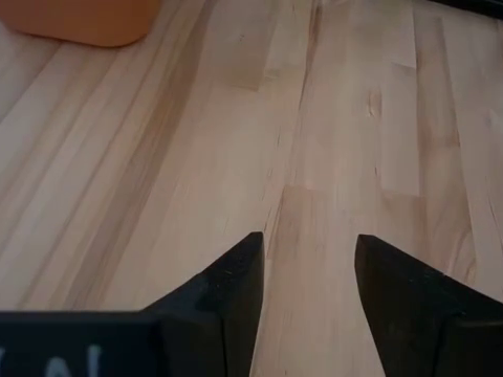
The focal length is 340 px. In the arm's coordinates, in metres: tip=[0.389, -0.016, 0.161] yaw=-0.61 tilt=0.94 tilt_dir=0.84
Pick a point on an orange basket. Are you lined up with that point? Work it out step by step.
Orange basket: pixel (71, 19)
Spot straight below the gripper: (261, 341)
Gap right in the image ≈ -0.198 m
Gap up in the image ≈ 0.266 m
Image right, in the arm's axes = (cos(yaw), sin(yaw)) = (cos(-0.61), sin(-0.61)) = (0.820, -0.573)
Image up, in the arm's axes = (-sin(yaw), cos(yaw)) = (0.573, 0.820)
Move = gap right × image right + gap up × image up = -0.198 × (0.820, -0.573) + 0.266 × (0.573, 0.820) = (-0.010, 0.332) m
New position = tip + move = (0.389, -0.016) + (-0.010, 0.332) = (0.379, 0.316) m
Length of the move = √((-0.010)² + 0.332²) = 0.332 m
Lined up (within 0.02 m)? 0.332 ≥ 0.02, so no
